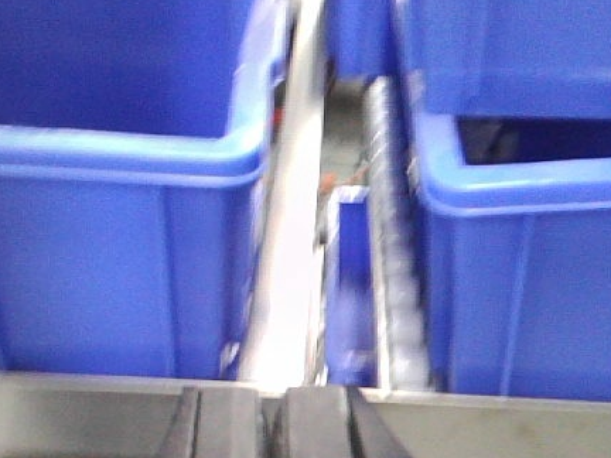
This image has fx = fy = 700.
Point (512, 426) closer than 0.3 m to the lens? Reply YES or NO.
Answer:
NO
how far is point (64, 89) from point (512, 426) in real life
In meters, please. Just the number.
Answer:
0.481
Please report the distance between the lens and point (28, 178). In meters, please. Just the number.
Answer:
0.321
Of point (369, 445) and point (303, 359), which has the smaller depth?
Answer:
point (369, 445)
